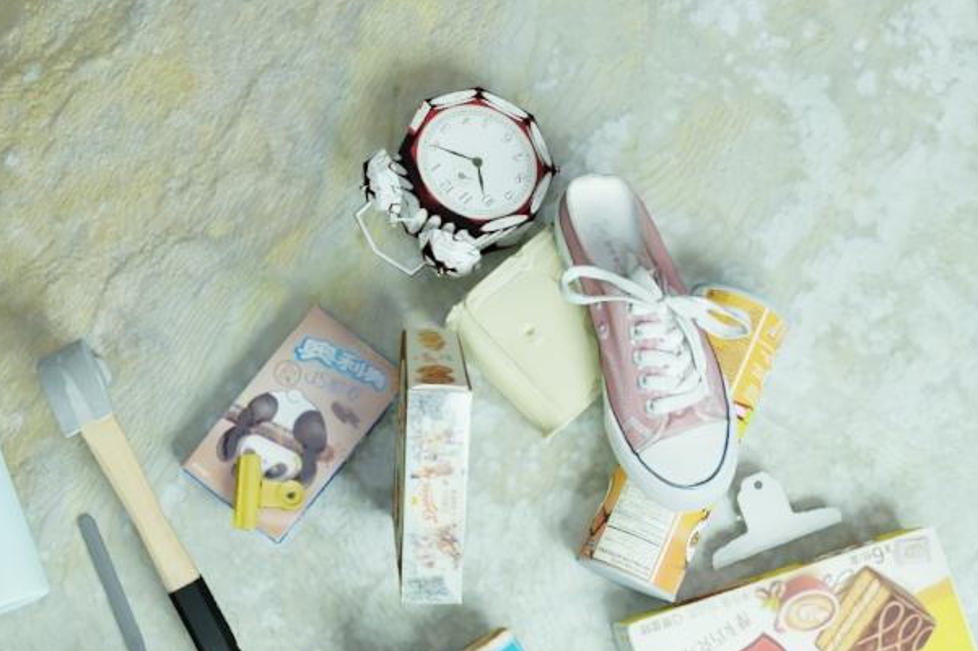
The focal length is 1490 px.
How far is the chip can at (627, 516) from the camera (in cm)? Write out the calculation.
Edges: (751, 295), (622, 585)
Physical span parallel to the image plane ≈ 22.4 cm
Span in pixels = √((751 - 622)² + (585 - 295)²) = 317 px
Depth = focal length · physical span / span in pixels = 1490 · 22.4 / 317 = 105.3 cm
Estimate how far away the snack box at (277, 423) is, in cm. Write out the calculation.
Edges: (354, 334), (221, 500)
Physical span parallel to the image plane ≈ 15.2 cm
Span in pixels = √((354 - 221)² + (500 - 334)²) = 213 px
Depth = focal length · physical span / span in pixels = 1490 · 15.2 / 213 = 106.3 cm
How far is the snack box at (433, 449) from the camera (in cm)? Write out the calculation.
Edges: (437, 328), (428, 605)
Physical span parallel to the image plane ≈ 18.3 cm
Span in pixels = √((437 - 428)² + (605 - 328)²) = 277 px
Depth = focal length · physical span / span in pixels = 1490 · 18.3 / 277 = 98.4 cm
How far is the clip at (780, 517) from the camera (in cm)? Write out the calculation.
Edges: (711, 564), (841, 512)
Physical span parallel to the image plane ≈ 10.2 cm
Span in pixels = √((841 - 711)² + (564 - 512)²) = 140 px
Depth = focal length · physical span / span in pixels = 1490 · 10.2 / 140 = 108.6 cm
